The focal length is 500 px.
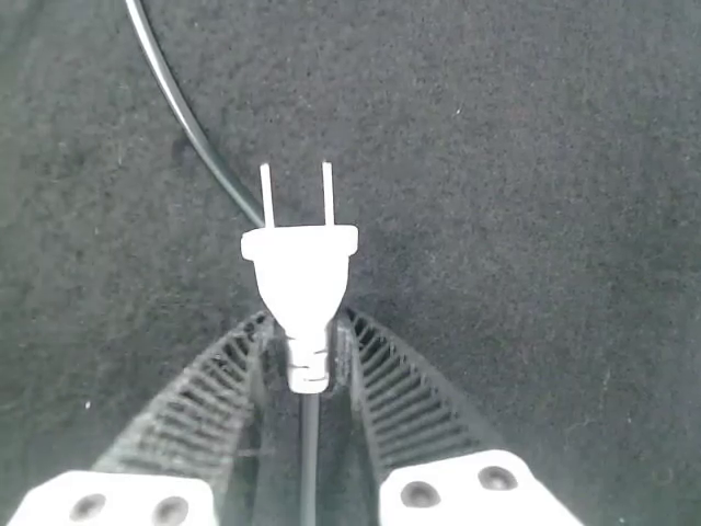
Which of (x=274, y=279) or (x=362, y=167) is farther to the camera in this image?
(x=362, y=167)

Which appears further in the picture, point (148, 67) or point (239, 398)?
point (148, 67)

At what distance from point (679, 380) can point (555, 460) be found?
47 millimetres

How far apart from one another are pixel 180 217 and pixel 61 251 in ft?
0.118

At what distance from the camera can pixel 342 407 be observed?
14.6cm

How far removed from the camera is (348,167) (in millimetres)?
158

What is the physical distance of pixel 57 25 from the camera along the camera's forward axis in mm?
157

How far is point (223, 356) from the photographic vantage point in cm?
10.9

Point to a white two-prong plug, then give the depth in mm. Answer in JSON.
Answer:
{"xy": [299, 263], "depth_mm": 112}

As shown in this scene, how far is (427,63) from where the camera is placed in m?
0.164

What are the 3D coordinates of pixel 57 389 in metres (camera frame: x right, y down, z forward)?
(-0.083, 0.039, 0.145)

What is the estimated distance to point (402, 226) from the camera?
0.513 ft

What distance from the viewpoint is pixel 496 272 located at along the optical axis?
15.6cm

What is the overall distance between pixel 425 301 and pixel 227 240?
6.4 centimetres

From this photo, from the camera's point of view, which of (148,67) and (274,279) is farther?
(148,67)

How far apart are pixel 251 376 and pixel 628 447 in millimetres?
121

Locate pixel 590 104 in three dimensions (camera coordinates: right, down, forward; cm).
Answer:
(8.1, -4.9, 16.5)

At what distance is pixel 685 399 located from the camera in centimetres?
15.5
